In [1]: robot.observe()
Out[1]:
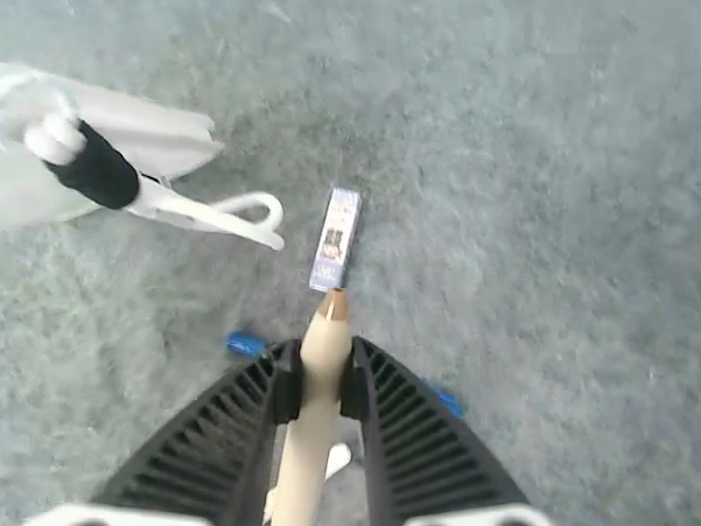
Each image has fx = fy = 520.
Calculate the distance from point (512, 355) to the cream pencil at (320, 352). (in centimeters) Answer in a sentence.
The estimated distance from the cream pencil at (320, 352) to point (512, 355) is 19.9 cm.
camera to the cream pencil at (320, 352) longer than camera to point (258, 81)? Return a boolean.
false
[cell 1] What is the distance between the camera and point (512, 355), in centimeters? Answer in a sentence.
The distance between the camera and point (512, 355) comes out to 29.6 cm.
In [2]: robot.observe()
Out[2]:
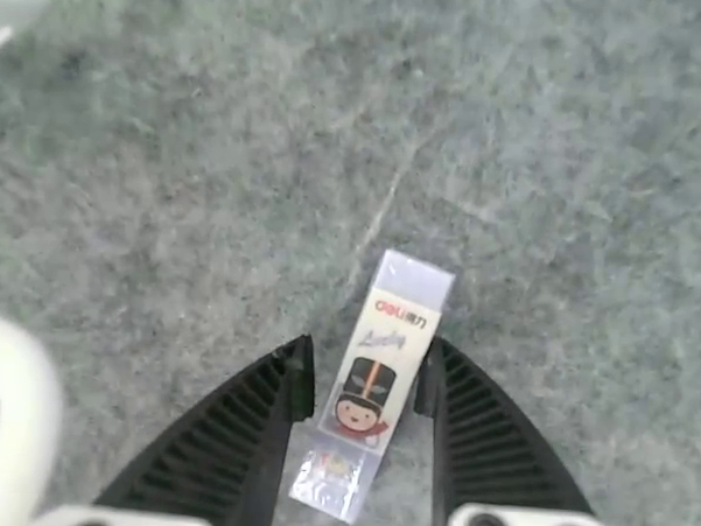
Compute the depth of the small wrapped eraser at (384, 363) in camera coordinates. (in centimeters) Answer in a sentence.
In this image, the depth of the small wrapped eraser at (384, 363) is roughly 11.5 cm.
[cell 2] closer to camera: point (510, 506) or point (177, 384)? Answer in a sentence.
Between point (510, 506) and point (177, 384), the lens is nearest to point (510, 506).
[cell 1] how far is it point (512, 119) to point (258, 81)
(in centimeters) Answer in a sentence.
Point (258, 81) lies at a distance from point (512, 119) of about 16.9 cm.
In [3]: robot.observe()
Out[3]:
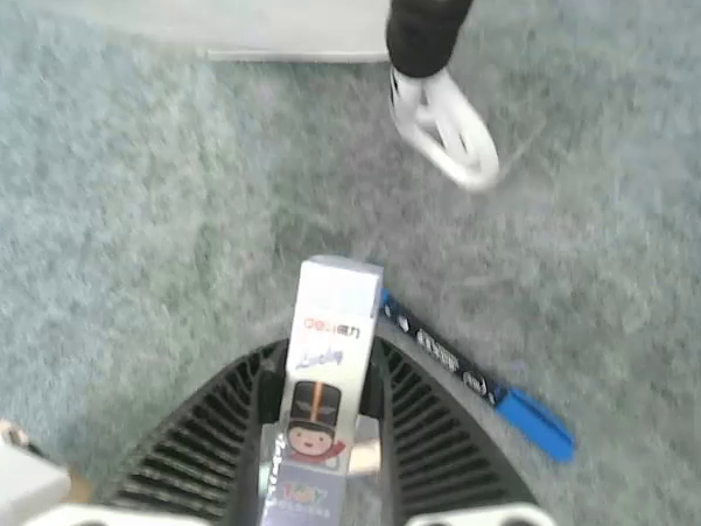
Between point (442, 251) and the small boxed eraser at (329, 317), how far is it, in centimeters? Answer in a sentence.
Between the small boxed eraser at (329, 317) and point (442, 251), the distance is 16.4 cm.
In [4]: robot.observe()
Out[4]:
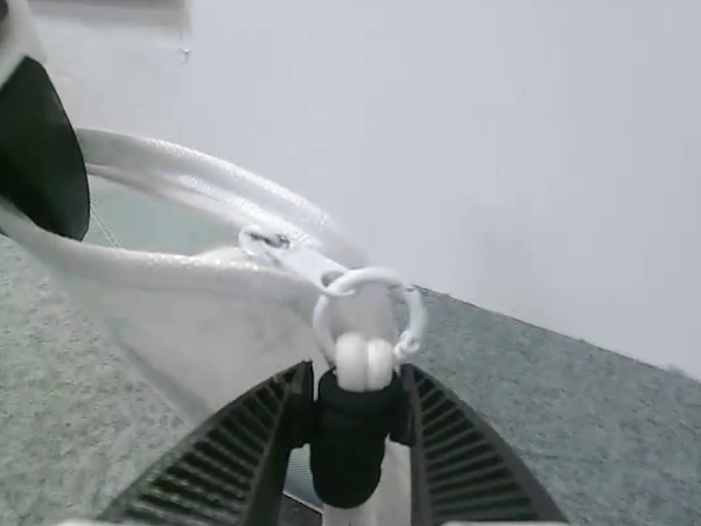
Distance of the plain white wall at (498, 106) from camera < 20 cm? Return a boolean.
false
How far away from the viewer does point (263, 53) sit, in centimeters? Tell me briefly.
Judging by eye, point (263, 53) is 56.6 cm from the camera.
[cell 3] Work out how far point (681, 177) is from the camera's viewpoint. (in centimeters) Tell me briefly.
From the lens, point (681, 177) is about 27.1 cm away.
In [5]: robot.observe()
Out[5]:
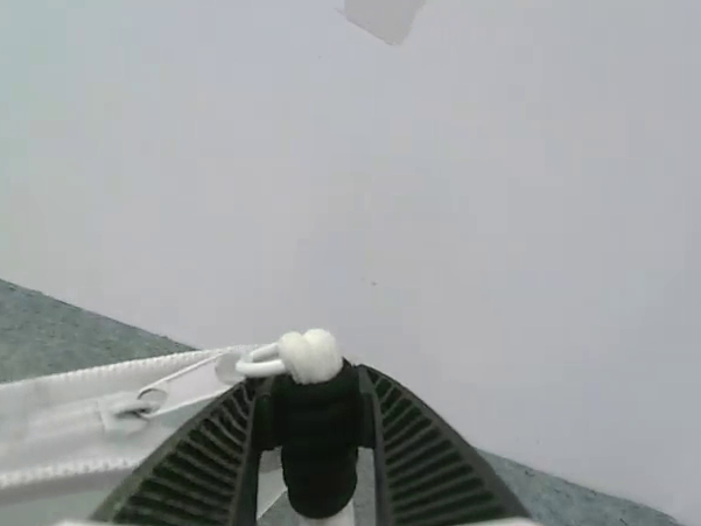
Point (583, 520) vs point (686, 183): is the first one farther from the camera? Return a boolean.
true
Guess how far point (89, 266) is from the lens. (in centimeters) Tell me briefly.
Point (89, 266) lies at roughly 52.2 cm from the camera.
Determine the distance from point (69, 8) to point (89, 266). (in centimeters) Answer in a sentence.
The segment joining point (69, 8) and point (89, 266) has a length of 23.0 cm.
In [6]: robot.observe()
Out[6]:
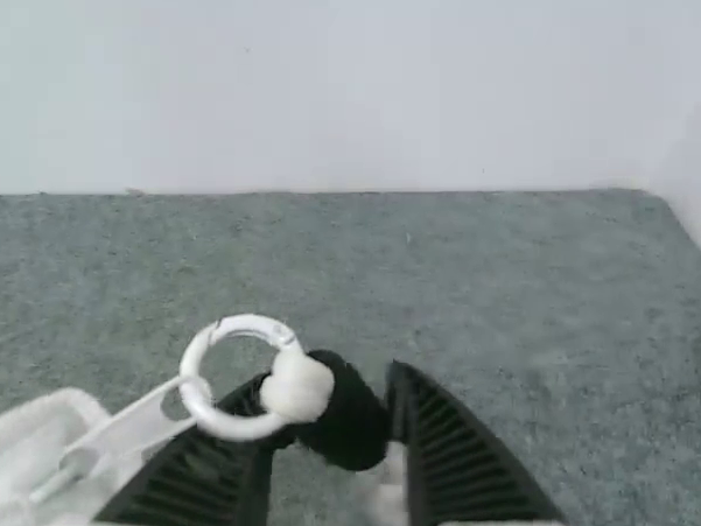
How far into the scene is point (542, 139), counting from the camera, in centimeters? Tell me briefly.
The camera sees point (542, 139) at a depth of 46.2 cm.
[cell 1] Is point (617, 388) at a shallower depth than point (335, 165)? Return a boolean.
true
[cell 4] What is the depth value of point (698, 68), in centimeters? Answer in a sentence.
The estimated depth of point (698, 68) from the camera is 35.4 cm.
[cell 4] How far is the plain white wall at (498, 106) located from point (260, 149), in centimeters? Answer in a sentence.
Between the plain white wall at (498, 106) and point (260, 149), the distance is 29.0 cm.
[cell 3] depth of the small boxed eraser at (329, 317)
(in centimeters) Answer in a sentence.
In camera coordinates, the small boxed eraser at (329, 317) has a depth of 12.2 cm.
